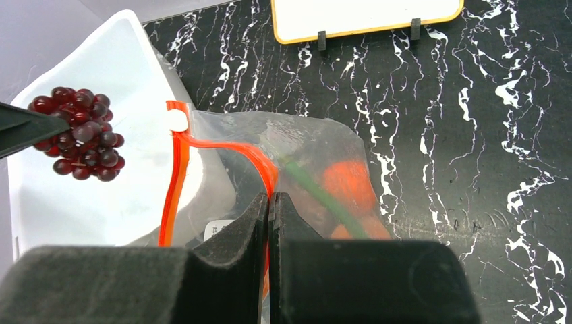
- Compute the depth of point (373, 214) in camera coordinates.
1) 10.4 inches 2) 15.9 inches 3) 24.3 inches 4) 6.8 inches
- 2
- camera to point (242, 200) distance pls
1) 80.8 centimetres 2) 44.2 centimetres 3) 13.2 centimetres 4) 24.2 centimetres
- 2
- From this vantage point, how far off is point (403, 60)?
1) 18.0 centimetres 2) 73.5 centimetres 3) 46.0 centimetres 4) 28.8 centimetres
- 3
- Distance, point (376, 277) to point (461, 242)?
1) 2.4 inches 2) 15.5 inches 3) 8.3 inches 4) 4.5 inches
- 2
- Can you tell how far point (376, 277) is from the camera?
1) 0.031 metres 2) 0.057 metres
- 1
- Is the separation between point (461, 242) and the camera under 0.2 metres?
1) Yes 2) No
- 2
